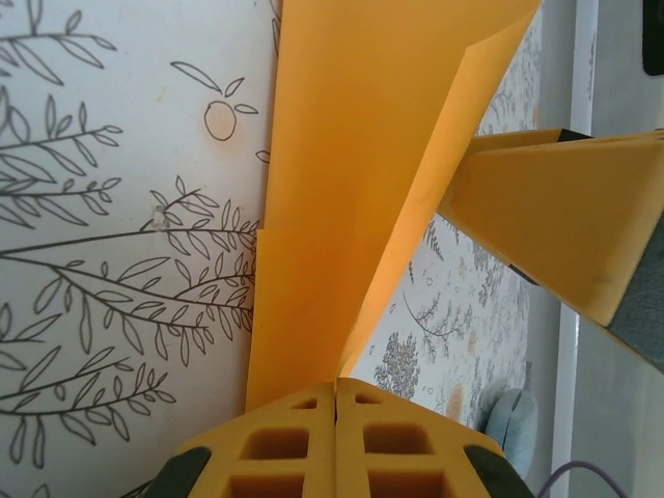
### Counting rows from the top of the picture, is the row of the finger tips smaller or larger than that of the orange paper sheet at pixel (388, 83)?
Larger.

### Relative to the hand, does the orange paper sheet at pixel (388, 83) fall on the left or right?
Right.

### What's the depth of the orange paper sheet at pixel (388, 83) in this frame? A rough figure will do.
About 3 inches.

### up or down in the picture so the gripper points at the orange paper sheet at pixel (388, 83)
Up.

